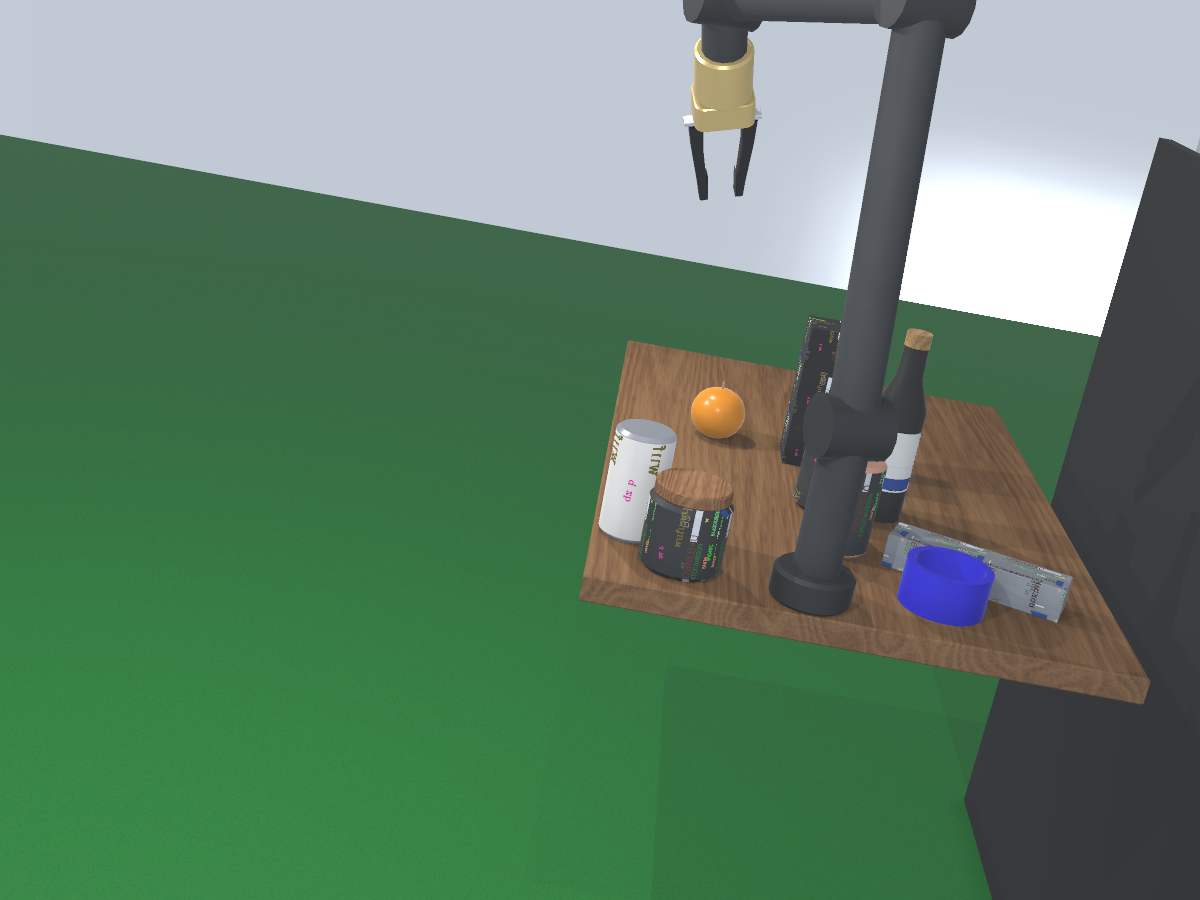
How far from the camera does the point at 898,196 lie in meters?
1.447

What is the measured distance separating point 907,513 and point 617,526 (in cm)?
43.2

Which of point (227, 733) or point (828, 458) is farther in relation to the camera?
point (227, 733)

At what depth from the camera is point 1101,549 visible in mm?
2164

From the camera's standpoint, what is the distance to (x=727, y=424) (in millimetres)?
1986

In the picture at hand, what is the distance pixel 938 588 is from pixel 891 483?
258mm

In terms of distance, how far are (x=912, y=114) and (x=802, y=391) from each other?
563 millimetres

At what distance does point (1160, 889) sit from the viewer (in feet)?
5.730

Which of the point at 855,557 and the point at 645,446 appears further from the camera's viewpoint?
the point at 855,557

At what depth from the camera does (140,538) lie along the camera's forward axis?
3038 millimetres

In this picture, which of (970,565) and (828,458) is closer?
(828,458)

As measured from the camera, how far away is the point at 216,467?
3434 millimetres

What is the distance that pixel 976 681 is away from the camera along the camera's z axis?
3.076 m

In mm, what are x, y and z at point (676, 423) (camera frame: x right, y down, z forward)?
(103, -36, 2049)

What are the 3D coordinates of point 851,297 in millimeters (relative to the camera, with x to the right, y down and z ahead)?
(244, -148, 1483)

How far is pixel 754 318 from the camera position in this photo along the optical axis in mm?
5540

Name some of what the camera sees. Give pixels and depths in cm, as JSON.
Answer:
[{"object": "can", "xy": [634, 476], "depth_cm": 161.5}]

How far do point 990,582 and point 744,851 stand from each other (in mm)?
947
